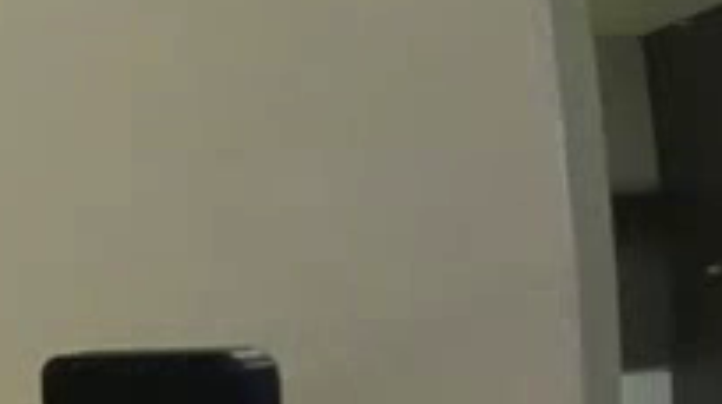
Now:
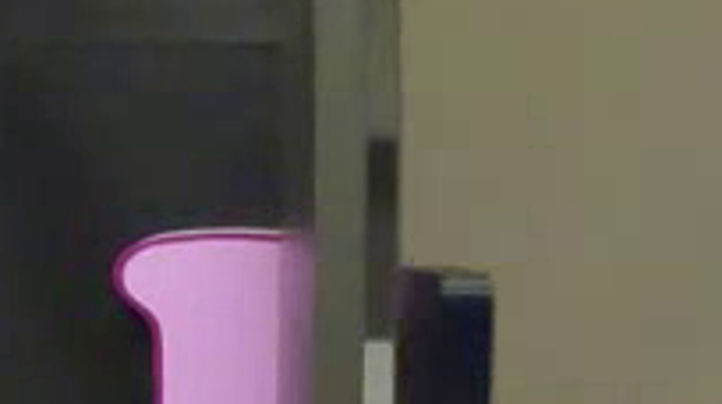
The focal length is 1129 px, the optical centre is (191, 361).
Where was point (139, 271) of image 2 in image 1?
out of view
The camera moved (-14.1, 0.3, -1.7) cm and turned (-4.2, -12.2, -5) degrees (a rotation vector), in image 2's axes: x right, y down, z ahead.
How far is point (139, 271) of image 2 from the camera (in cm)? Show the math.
Match in image 1: out of view, so can't triangulate
Estimated depth ≈ 76.2 cm
